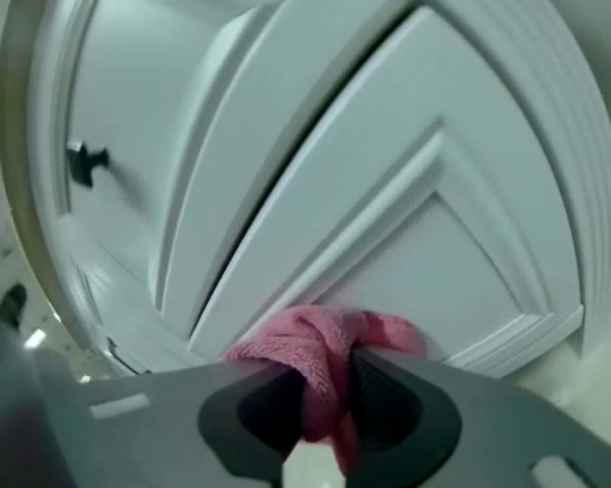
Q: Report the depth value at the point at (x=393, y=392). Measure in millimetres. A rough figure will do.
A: Around 60 mm.
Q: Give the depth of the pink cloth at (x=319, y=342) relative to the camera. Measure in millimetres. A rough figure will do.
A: Around 94 mm.
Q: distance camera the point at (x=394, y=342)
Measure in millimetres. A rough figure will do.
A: Around 104 mm.
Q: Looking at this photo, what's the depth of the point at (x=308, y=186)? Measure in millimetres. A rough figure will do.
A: Around 70 mm.
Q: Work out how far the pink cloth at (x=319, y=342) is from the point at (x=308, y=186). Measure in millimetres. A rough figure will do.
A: Around 75 mm.
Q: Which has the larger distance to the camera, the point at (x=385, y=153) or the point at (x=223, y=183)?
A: The point at (x=223, y=183).
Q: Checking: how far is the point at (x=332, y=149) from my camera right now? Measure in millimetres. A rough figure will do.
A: Around 62 mm.
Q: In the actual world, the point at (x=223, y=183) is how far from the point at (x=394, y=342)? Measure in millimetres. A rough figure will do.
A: Around 123 mm.
